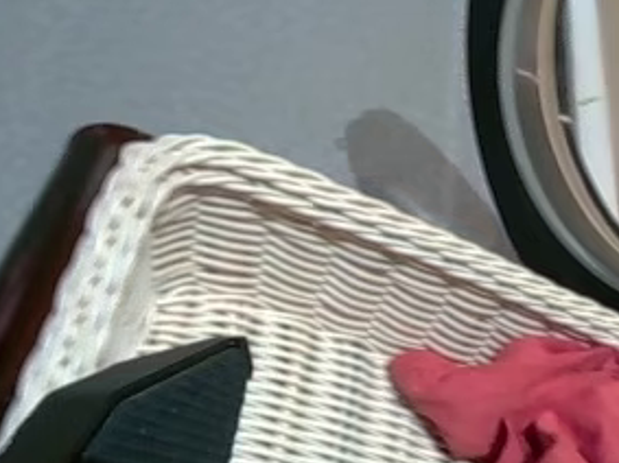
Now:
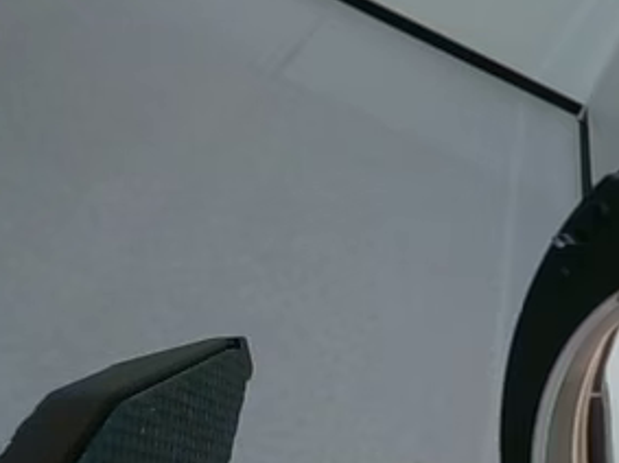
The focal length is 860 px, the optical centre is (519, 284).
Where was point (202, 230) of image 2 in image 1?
out of view
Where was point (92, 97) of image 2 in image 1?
out of view
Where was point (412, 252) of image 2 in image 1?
out of view
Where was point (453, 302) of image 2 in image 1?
out of view
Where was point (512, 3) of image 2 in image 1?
out of view
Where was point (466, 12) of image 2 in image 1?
out of view
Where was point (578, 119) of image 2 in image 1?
out of view
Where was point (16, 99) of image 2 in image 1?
out of view
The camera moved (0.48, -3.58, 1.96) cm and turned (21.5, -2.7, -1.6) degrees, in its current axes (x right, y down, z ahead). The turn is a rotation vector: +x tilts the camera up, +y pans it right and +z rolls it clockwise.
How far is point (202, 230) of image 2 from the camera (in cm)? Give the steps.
Match in image 1: out of view, so can't triangulate
Depth: about 100.9 cm
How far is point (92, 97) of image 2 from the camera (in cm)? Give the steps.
Match in image 1: out of view, so can't triangulate
Depth: about 110.0 cm
